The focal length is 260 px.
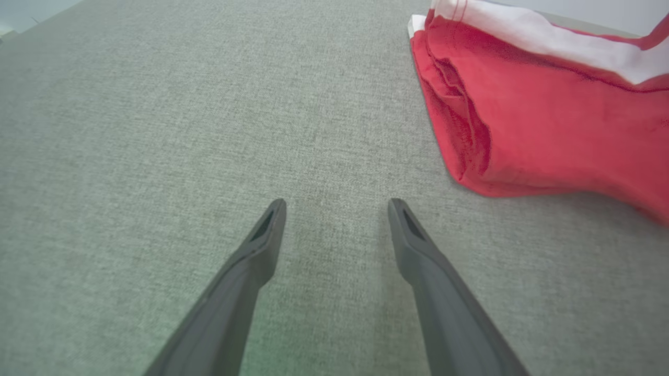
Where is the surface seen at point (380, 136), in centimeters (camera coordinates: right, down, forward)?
(2.4, -3.4, 13.4)

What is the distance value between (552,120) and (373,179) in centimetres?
11.9

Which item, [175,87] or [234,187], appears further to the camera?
[175,87]

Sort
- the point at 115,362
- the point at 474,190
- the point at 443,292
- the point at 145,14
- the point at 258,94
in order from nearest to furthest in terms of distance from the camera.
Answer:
the point at 443,292, the point at 115,362, the point at 474,190, the point at 258,94, the point at 145,14

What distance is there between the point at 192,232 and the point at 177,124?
2.53 inches

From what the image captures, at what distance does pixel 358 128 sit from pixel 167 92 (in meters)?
0.115

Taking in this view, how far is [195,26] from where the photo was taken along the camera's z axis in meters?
0.185

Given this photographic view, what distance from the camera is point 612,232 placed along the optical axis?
11.5cm

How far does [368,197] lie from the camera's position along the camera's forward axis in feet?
0.387

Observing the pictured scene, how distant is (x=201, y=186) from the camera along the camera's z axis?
0.387ft

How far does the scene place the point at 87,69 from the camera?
156mm

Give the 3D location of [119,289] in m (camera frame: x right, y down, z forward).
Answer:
(-0.088, 0.037, 0.098)

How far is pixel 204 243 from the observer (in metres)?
0.107

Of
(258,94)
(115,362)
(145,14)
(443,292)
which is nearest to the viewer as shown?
(443,292)

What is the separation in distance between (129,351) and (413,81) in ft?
0.638

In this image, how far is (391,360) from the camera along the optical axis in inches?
3.60

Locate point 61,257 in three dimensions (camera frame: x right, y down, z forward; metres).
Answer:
(-0.118, 0.025, 0.102)

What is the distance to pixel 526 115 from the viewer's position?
141 millimetres

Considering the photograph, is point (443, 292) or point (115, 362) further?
point (115, 362)

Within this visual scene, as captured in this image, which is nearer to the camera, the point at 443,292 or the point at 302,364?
the point at 443,292

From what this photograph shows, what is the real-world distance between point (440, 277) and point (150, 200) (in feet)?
0.407

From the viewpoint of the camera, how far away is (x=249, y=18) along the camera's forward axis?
7.61 inches

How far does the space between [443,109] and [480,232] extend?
0.075 m
